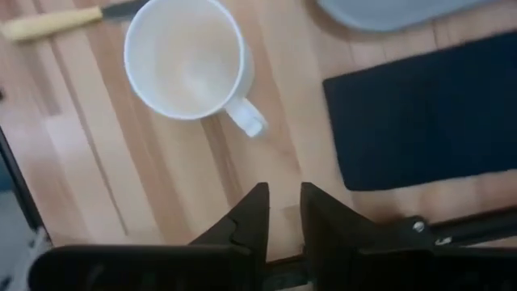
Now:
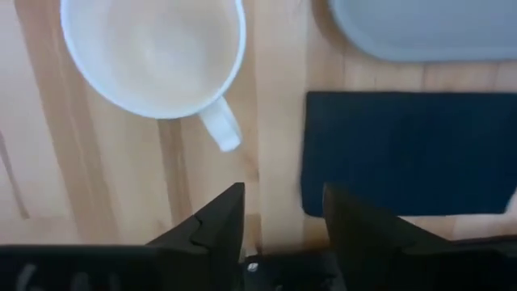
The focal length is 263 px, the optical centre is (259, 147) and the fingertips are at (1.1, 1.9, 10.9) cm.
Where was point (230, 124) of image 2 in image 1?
[252, 113]
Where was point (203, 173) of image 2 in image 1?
[250, 172]
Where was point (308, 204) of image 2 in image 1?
[350, 181]
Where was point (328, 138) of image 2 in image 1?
[352, 117]
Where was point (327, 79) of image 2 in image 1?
[338, 66]
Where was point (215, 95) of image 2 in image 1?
[232, 90]
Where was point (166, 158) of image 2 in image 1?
[217, 163]
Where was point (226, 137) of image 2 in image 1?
[250, 124]
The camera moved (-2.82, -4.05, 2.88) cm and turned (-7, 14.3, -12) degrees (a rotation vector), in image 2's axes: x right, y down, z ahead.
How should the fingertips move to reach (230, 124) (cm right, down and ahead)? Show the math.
In image 1: (252, 113)
Lens distortion: small
Without the rotation = (252, 113) rotated by (7, -14.3, 12) degrees = (195, 70)
Disparity in y = 70 − 124 = -54 px
Pixels from centre = 70 − 147 = -77 px
Depth = (focal length × move down − pixels from centre × move ahead) / disparity = (263 × (-4.05) − (-77) × 2.88) / (-54) = (-1065.15 − (-221.76)) / (-54) = -843.39 / (-54) = 15.6 cm
Right of the camera = (x − centre x) × depth / focal length = (230 − 259) × 15.6 / 263 = -1.7 cm
Down from the camera = (y − centre y) × depth / focal length = (124 − 147) × 15.6 / 263 = -1.4 cm
Offset = (right, down, depth) − fingertips = (-1.7, -1.4, 15.6) − (1.1, 1.9, 10.9) = (-2.8, -3.3, 4.7) cm
Is that point where the fingertips would close? no
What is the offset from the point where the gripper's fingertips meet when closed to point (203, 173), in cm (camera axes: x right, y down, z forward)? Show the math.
In image 1: (250, 172)
Lens distortion: small
Without the rotation = (250, 172) rotated by (7, -14.3, 12) degrees = (181, 131)
Disparity in y = 131 − 173 = -42 px
Pixels from centre = 131 − 147 = -16 px
Depth = (focal length × move down − pixels from centre × move ahead) / disparity = (263 × (-4.05) − (-16) × 2.88) / (-42) = (-1065.15 − (-46.08)) / (-42) = -1019.07 / (-42) = 24.3 cm
Right of the camera = (x − centre x) × depth / focal length = (203 − 259) × 24.3 / 263 = -5.2 cm
Down from the camera = (y − centre y) × depth / focal length = (173 − 147) × 24.3 / 263 = 2.4 cm
Offset = (right, down, depth) − fingertips = (-5.2, 2.4, 24.3) − (1.1, 1.9, 10.9) = (-6.3, 0.5, 13.4) cm
Is that point where the fingertips would close? no
